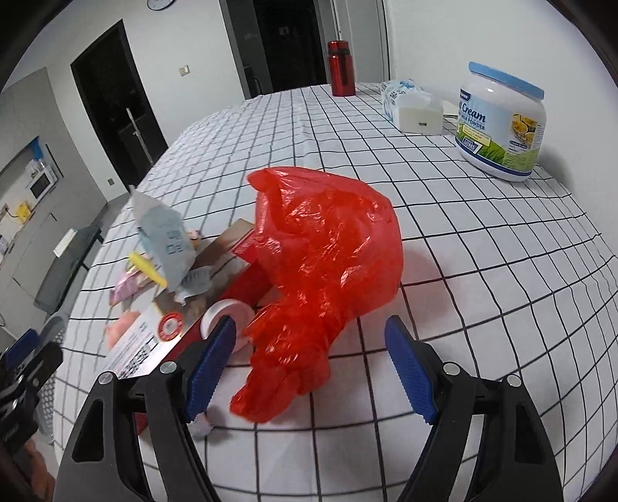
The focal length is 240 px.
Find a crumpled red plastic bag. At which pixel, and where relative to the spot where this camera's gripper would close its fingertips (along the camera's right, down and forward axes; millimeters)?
(328, 267), offset (8, -35, -7)

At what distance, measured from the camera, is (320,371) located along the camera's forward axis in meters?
0.115

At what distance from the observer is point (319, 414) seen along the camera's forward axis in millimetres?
127

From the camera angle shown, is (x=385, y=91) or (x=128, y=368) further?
(x=385, y=91)

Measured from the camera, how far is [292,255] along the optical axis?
0.131 metres

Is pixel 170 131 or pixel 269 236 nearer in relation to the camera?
pixel 269 236

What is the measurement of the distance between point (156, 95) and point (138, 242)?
7.404ft

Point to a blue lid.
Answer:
(506,80)

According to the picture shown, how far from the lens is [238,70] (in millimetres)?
1461

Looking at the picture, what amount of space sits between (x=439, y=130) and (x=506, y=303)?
344mm

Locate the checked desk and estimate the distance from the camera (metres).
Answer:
(483,278), 0.165 metres

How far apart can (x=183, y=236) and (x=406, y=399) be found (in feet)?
0.624

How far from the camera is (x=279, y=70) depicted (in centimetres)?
248.6

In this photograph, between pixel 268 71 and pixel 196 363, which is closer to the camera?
pixel 196 363

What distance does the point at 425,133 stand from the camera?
34.8 cm

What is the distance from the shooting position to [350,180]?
5.21 inches

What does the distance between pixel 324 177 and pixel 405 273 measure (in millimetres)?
102

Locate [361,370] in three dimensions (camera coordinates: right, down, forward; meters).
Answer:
(0.033, 0.069, 0.141)

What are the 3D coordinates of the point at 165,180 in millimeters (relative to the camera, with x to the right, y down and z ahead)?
(-286, -163, 384)

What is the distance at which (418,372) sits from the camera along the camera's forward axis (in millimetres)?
74
